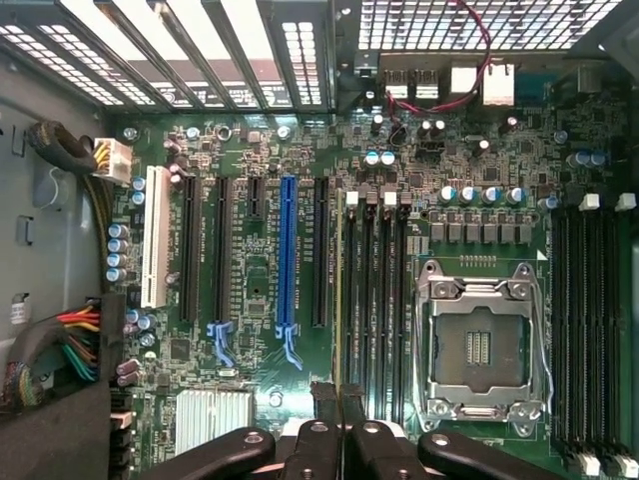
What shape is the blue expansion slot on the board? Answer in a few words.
Long, narrow and straight.

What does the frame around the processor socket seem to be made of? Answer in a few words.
Silvery metal.

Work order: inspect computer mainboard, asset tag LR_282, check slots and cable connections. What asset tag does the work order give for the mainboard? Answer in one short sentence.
The asset tag is LR_282.

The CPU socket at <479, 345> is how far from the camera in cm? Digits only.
23.3

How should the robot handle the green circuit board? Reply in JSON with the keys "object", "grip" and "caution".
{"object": "green circuit board", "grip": "hold it by the edges once it is unfastened and unplugged", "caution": "disconnect the power, guard against static and do not press on the small components"}

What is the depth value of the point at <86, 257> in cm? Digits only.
23.7

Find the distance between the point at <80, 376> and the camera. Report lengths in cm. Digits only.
22.4

